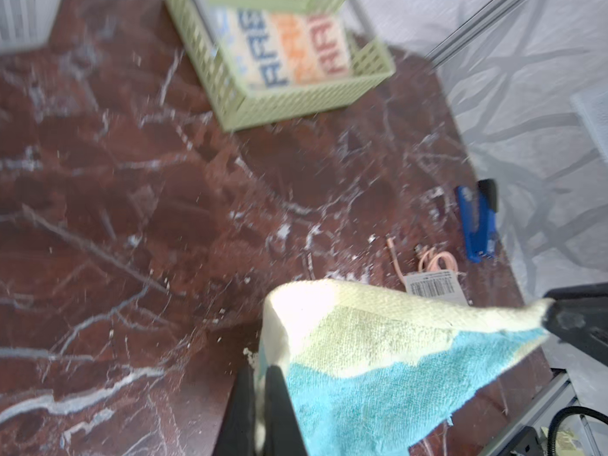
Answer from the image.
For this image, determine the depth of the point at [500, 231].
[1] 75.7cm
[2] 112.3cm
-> 1
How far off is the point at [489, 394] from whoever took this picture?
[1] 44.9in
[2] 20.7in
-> 2
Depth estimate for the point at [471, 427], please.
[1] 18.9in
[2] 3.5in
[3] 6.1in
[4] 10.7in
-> 1
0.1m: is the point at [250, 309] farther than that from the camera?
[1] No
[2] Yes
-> 2
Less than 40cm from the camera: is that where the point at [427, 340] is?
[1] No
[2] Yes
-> 2
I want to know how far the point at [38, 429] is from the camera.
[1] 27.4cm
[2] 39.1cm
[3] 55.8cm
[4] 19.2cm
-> 4
